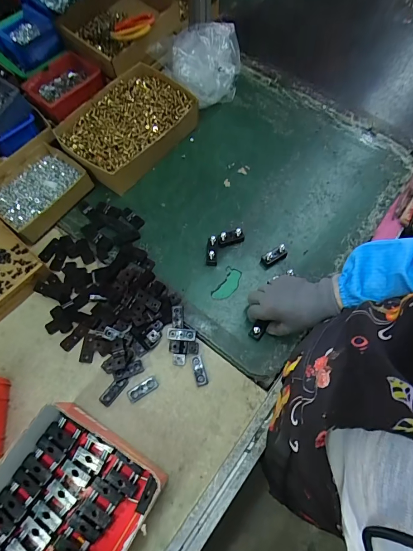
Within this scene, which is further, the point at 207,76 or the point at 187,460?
the point at 207,76

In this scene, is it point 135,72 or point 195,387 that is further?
point 135,72

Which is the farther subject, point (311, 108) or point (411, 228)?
point (311, 108)

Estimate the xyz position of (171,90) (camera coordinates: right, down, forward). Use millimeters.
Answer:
(-71, -377, 668)

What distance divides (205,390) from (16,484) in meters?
0.303

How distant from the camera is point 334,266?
0.632 meters

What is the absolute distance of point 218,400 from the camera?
0.541m

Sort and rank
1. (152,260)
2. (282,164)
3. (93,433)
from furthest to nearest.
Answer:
(282,164)
(152,260)
(93,433)

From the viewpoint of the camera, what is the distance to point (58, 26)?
0.642 m

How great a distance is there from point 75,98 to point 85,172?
0.542 feet

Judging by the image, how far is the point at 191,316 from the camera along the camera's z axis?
58.5 centimetres

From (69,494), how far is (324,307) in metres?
0.454

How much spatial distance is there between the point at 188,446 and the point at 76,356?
0.237 meters

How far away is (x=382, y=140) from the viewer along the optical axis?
769mm

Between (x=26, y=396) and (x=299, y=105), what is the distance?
838mm

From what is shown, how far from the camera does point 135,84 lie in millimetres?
663

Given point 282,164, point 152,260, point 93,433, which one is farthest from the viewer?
point 282,164

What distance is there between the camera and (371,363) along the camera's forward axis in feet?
0.850

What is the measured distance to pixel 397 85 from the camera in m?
0.880

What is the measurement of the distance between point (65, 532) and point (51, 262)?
1.401 ft

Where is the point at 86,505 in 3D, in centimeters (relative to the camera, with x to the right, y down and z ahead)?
(-17.0, 32.7, 46.5)

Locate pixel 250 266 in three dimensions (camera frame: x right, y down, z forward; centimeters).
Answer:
(8.4, -1.7, 62.7)

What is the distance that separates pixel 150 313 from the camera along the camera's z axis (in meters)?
0.567
